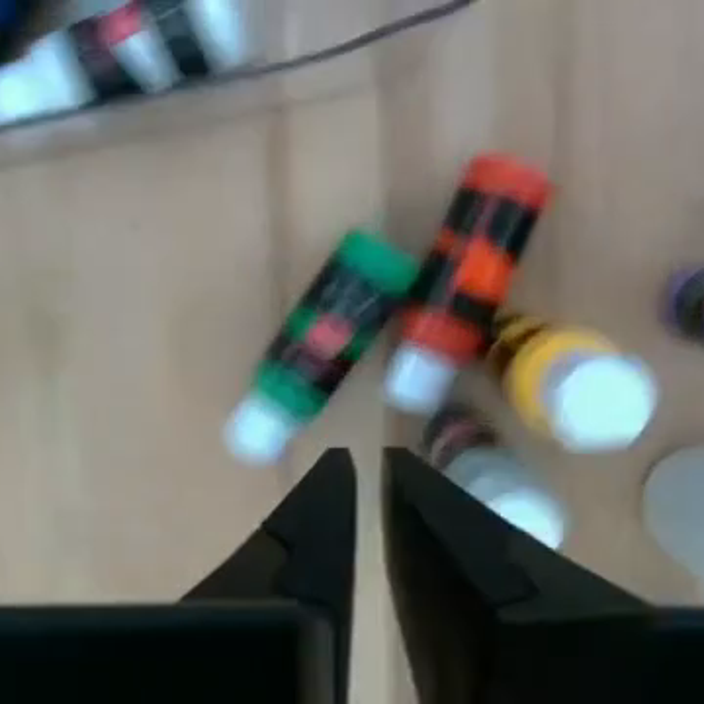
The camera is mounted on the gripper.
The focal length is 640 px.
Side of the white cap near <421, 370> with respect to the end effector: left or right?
right

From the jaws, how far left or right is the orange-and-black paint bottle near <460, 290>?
right 4.8cm

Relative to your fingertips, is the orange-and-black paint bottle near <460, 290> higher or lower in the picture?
higher

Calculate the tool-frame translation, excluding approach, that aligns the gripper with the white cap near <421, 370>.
right 3.5cm and down 3.2cm

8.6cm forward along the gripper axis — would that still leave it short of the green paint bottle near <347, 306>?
yep

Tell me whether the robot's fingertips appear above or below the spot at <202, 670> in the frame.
above

